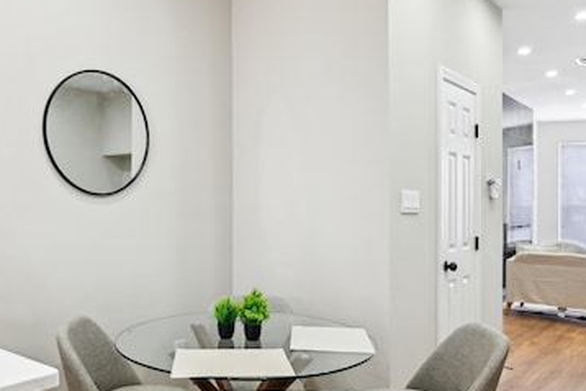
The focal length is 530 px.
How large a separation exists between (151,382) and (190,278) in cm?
61

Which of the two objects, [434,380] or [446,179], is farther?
[446,179]

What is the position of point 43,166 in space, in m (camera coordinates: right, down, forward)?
(-1.12, -0.13, 2.27)

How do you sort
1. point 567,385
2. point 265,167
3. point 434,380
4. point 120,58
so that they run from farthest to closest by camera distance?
point 567,385, point 265,167, point 120,58, point 434,380

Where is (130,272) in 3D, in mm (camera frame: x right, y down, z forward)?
(-843, 397, 2629)

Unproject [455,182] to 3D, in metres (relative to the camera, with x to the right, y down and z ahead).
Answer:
(1.01, -0.07, 3.53)

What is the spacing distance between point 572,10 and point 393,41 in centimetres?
261

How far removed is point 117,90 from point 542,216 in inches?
373

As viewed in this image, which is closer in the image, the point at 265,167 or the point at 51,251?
the point at 51,251

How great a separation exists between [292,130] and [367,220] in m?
0.71

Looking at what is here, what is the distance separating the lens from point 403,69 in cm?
290

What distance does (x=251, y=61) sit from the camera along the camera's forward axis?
327 centimetres

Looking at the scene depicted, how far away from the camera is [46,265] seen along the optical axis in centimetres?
225

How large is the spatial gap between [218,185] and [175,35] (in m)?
0.88

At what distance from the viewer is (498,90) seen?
436cm

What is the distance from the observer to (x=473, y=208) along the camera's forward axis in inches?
152

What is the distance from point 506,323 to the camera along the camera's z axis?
20.4 feet

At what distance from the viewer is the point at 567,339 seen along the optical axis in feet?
18.0

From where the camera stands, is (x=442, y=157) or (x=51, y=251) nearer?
(x=51, y=251)

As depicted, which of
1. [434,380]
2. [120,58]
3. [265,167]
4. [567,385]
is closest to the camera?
[434,380]

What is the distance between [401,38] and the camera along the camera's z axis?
9.51ft

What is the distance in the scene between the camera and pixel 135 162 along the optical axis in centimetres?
269

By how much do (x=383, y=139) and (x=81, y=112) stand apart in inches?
58.3
